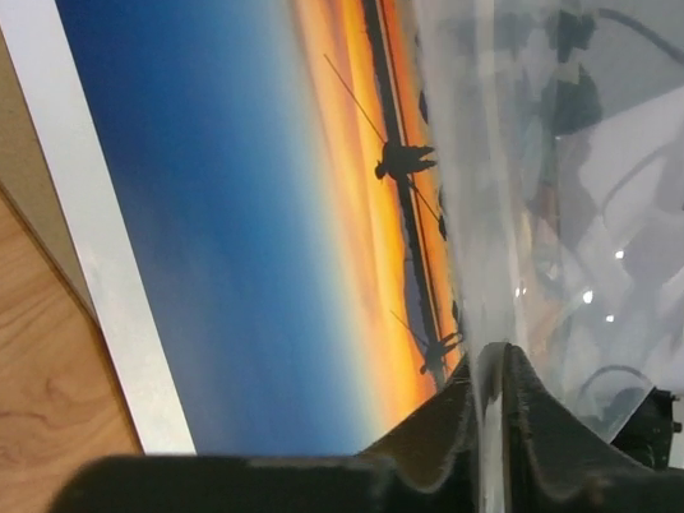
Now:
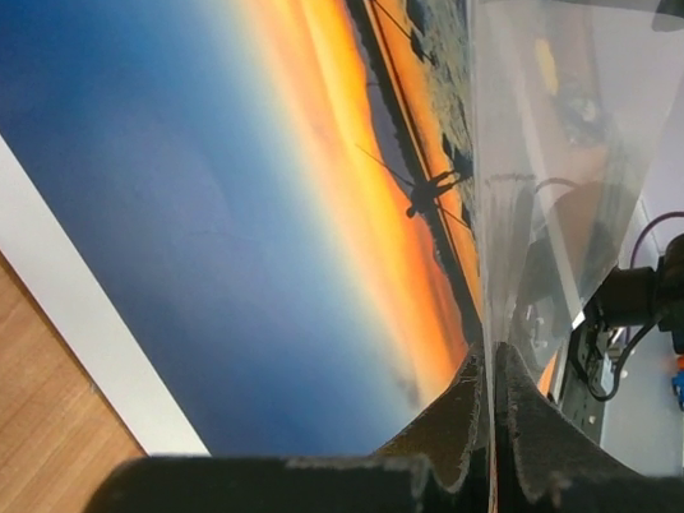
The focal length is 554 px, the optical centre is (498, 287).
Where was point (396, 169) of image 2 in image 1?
[417, 331]
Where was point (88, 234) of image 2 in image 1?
[190, 391]
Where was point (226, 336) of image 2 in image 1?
hidden
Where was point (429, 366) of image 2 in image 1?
hidden
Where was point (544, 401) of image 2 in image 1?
on the gripper
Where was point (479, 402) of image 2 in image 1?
on the gripper
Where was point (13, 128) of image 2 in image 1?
[157, 301]
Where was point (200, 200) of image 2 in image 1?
[274, 361]
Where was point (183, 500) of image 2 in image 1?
on the gripper
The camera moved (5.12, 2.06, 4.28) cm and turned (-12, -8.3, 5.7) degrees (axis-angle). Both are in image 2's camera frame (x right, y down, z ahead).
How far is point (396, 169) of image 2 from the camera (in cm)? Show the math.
Same point in image 1: (417, 331)
Lens distortion: small
With the camera's turn undone = (417, 331) rotated by (12, 8.3, -5.7) degrees = (497, 218)
Parallax in x = 497 − 396 = 101 px
Pixels from centre = 497 − 498 = -1 px
Depth = (focal length × move right − pixels from centre × move ahead) ÷ parallax = (554 × 5.12 − (-1) × 4.28) ÷ 101 = (2836.48 − (-4.28)) ÷ 101 = 2840.76 ÷ 101 = 28.1 cm
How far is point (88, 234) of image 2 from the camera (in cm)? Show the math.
Same point in image 1: (190, 391)
Lens distortion: small
With the camera's turn undone = (190, 391) rotated by (12, 8.3, -5.7) degrees = (298, 295)
Parallax in x = 298 − 88 = 210 px
Pixels from centre = 298 − 498 = -200 px
Depth = (focal length × move right − pixels from centre × move ahead) ÷ parallax = (554 × 5.12 − (-200) × 4.28) ÷ 210 = (2836.48 − (-856)) ÷ 210 = 3692.48 ÷ 210 = 17.6 cm
